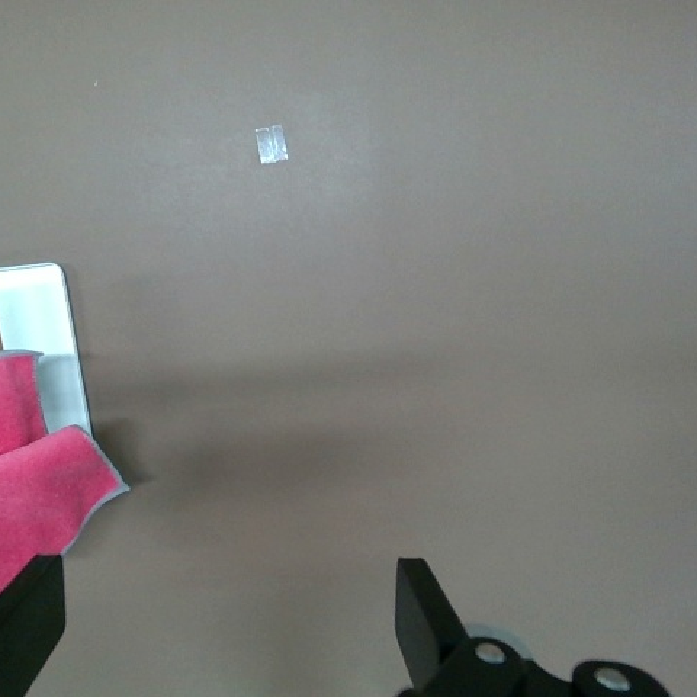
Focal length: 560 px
<question>Is the white tray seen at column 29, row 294 less than 200 millimetres away from the gripper tips or not?</question>
<answer>No.</answer>
